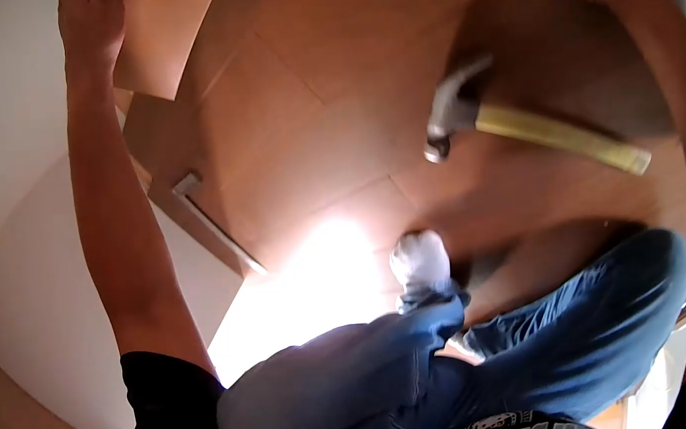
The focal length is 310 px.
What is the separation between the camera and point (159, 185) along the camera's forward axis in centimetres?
62.4

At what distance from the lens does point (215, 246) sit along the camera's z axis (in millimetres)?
734

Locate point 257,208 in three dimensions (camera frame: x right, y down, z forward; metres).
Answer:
(-0.156, -0.010, 0.552)

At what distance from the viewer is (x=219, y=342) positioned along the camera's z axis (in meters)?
0.68

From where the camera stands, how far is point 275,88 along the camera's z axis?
0.35 m

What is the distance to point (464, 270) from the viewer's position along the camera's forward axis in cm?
54.1

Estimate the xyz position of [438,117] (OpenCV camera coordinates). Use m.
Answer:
(0.094, -0.095, 0.285)

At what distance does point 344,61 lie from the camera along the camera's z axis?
298 millimetres

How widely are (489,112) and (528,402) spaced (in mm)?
339

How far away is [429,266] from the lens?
1.494 ft

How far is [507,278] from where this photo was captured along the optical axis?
1.636 feet

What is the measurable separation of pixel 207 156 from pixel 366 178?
27.7 cm

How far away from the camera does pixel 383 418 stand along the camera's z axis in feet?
0.65

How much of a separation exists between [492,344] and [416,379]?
0.43m

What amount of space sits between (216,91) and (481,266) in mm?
514

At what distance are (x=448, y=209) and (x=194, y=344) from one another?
0.36 m

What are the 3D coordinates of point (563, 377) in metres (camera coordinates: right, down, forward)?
(0.270, 0.205, 0.267)
